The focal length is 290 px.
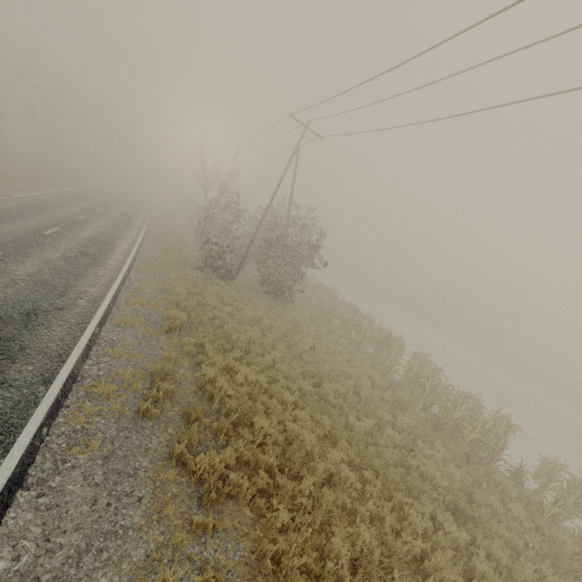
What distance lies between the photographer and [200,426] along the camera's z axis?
20.8ft

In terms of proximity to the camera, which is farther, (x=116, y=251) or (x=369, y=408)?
(x=116, y=251)

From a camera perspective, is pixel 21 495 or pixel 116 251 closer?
pixel 21 495

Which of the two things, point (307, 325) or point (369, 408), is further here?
point (307, 325)

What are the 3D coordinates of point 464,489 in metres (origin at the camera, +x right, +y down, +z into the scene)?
(4.78, 5.48, 8.02)

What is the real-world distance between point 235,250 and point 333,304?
9185 millimetres

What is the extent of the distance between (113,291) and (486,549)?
1357 centimetres

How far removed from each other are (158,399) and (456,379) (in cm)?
2228

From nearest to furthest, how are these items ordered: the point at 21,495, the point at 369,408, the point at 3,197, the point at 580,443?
the point at 21,495 → the point at 369,408 → the point at 3,197 → the point at 580,443

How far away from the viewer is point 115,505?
455 cm

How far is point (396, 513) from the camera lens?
22.4 feet

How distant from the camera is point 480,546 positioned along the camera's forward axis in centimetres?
665

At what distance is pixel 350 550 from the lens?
5.46 metres

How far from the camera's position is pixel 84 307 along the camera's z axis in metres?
9.22

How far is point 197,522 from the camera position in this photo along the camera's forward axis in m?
4.68

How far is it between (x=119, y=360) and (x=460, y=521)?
9.91 m

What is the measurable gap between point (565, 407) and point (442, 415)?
27.0 metres

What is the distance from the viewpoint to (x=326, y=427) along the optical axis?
8430 mm

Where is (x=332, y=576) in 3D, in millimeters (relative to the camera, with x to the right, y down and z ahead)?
(648, 4476, 4555)

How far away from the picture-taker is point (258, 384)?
9.10 m

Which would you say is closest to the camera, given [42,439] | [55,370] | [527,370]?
[42,439]
